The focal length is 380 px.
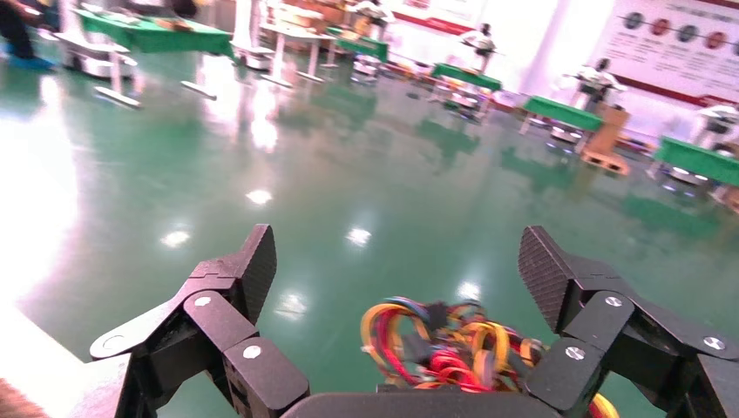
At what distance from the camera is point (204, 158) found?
2682mm

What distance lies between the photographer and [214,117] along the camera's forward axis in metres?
3.421

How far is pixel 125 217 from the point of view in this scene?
1.947 meters

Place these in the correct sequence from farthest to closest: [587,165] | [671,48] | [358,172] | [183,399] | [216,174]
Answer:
[671,48] → [587,165] → [358,172] → [216,174] → [183,399]

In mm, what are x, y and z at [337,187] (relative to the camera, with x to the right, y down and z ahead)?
(-246, -183, 2750)

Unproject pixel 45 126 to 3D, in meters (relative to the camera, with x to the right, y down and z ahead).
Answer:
(-2.247, -0.595, 2.594)

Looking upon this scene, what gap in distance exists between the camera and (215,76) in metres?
4.539

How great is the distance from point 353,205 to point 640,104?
6812mm

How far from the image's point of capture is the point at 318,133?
12.123ft

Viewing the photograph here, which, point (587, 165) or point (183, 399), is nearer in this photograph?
point (183, 399)

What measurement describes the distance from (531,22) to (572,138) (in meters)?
2.360

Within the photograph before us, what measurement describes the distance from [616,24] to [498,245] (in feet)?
20.441

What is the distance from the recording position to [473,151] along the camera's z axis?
4.460 metres

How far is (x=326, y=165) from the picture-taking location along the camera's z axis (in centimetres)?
306.5

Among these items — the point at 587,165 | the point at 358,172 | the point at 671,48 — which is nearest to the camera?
the point at 358,172

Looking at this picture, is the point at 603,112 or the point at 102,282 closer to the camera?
the point at 102,282

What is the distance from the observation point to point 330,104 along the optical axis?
476.2cm

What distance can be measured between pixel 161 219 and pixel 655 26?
7.989 m

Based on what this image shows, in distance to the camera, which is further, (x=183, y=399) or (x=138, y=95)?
(x=138, y=95)

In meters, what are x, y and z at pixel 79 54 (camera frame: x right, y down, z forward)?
(-2.662, -1.447, 3.430)

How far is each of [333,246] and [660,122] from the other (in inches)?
292.31

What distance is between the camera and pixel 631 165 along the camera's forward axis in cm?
557.8

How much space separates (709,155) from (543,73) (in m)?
2.984
